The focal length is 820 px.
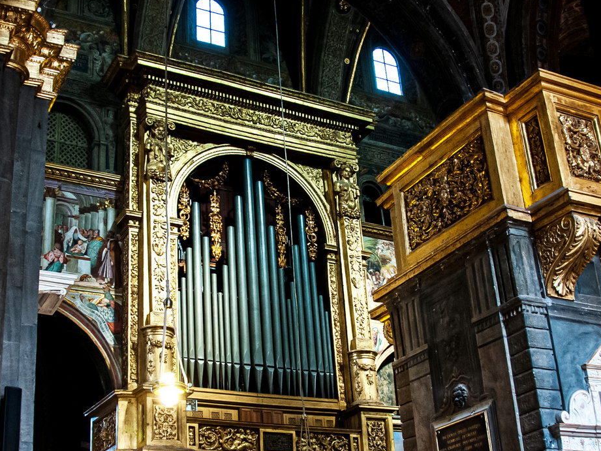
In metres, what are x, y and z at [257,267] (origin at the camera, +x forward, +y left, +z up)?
(13.94, 0.74, -0.71)

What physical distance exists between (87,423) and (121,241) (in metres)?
3.77

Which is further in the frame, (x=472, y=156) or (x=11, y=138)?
(x=472, y=156)

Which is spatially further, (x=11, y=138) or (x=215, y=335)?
(x=215, y=335)

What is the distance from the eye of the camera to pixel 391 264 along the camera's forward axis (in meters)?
15.7

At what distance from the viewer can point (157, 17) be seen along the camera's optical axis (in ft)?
47.9

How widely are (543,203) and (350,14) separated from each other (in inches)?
369

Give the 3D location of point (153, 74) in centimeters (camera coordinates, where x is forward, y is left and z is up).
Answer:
(1373, 247, 253)

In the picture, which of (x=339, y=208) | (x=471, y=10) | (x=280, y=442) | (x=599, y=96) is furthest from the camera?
(x=339, y=208)

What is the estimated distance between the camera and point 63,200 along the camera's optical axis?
12862mm

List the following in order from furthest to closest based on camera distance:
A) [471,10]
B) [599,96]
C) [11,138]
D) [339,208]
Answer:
[339,208] > [471,10] > [599,96] > [11,138]

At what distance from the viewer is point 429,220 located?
8955 millimetres

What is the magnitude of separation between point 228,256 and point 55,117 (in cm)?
385

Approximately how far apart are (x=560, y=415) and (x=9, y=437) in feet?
14.8

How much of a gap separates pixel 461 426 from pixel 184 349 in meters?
5.87

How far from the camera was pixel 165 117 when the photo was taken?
42.1 ft

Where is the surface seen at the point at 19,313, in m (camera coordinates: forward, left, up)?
(6.41, 2.25, -0.70)

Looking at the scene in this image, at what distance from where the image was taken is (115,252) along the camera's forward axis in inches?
510

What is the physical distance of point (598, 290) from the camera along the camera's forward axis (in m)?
8.02

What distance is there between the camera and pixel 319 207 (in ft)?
49.1

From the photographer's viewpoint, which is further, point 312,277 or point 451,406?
point 312,277

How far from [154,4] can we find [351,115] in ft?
13.5

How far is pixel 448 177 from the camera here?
885cm
